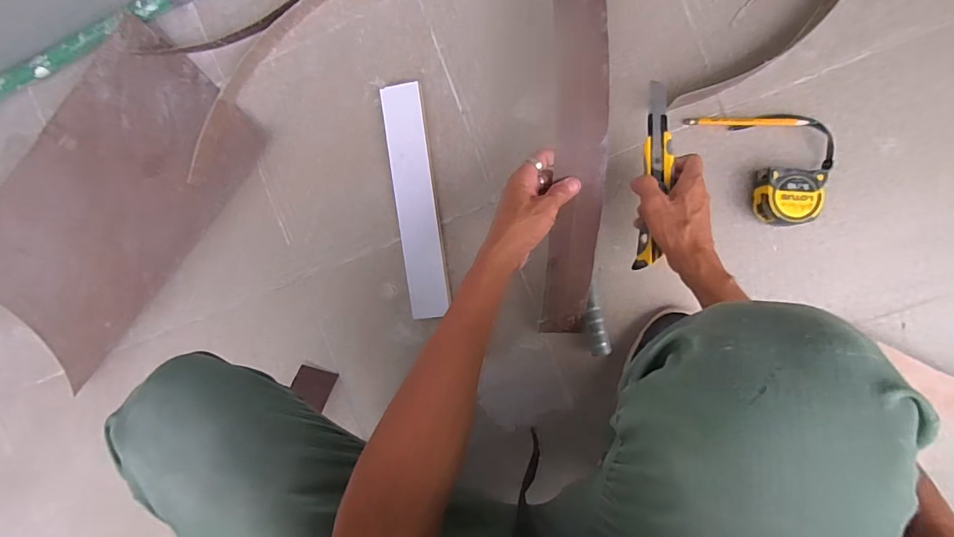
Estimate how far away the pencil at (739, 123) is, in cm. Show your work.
Edge pixels: (682, 123), (810, 121)
Physical size parallel to the image plane ≈ 15.5 cm
Size in the image = √((810 - 682)² + (123 - 121)²) = 128 px
Focal length ≈ 450 px
Depth = focal length × physical size / size in the image = 450 × 15.5 / 128 = 54.5 cm
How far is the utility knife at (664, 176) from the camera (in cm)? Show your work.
Edge pixels: (663, 84), (645, 268)
Physical size parallel to the image plane ≈ 20.5 cm
Size in the image = √((663 - 645)² + (268 - 84)²) = 185 px
Depth = focal length × physical size / size in the image = 450 × 20.5 / 185 = 49.9 cm
